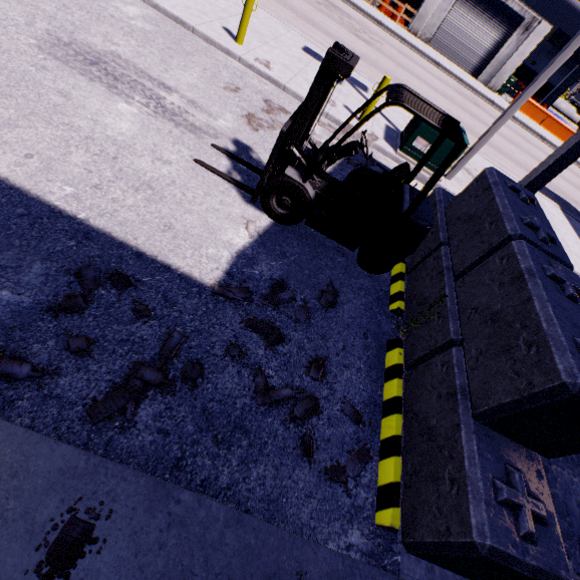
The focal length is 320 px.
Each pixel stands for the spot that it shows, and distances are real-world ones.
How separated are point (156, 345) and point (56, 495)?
1.33 metres

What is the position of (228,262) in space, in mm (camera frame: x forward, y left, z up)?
(4118, 793, 353)

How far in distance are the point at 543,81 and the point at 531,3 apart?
33.3 metres

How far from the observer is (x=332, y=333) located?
4180mm

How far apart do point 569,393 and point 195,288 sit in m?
3.54

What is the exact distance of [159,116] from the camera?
17.3ft

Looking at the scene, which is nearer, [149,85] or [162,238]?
[162,238]

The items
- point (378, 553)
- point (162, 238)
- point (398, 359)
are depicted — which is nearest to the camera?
point (378, 553)

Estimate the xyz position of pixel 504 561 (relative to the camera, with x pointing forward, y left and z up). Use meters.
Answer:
(2.48, -1.65, -2.10)

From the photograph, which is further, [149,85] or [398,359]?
[149,85]

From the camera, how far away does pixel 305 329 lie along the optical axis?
13.2 feet

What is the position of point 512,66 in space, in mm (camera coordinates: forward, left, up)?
(25386, -17629, 17713)

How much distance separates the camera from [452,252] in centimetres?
477

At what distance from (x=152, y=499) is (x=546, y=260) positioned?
4.46 m

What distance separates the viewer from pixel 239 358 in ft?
11.2

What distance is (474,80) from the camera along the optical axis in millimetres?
25849

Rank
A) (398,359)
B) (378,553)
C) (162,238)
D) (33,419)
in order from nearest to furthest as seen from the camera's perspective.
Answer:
1. (33,419)
2. (378,553)
3. (162,238)
4. (398,359)

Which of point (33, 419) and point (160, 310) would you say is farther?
point (160, 310)

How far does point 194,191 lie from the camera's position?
4605 mm

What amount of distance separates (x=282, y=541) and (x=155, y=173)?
445cm

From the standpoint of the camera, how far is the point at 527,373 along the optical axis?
276 centimetres

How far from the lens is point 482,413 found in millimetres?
3000

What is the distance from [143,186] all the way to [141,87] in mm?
2545
